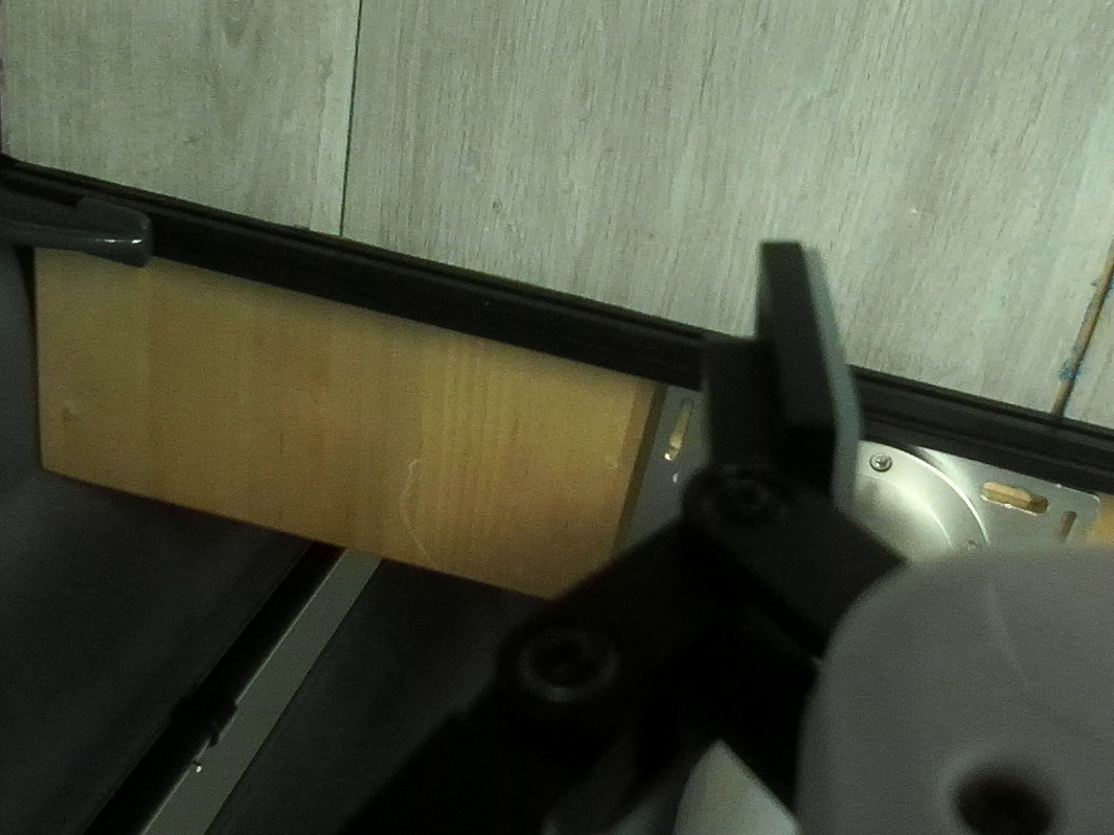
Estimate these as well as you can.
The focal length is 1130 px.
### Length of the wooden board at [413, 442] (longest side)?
Maybe 28.3 cm.

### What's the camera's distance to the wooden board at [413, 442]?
Around 51.6 cm.

